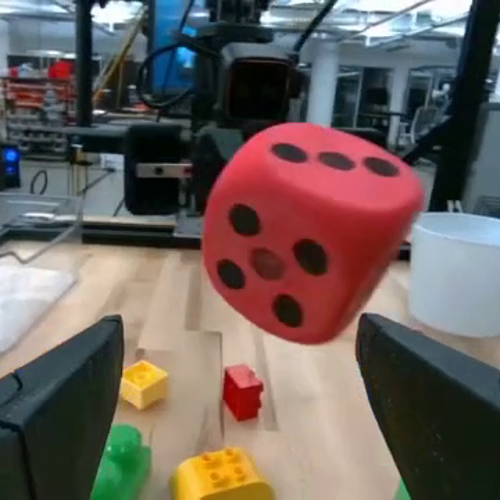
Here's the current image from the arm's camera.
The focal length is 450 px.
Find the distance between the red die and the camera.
18.0cm
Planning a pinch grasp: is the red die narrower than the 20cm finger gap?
yes
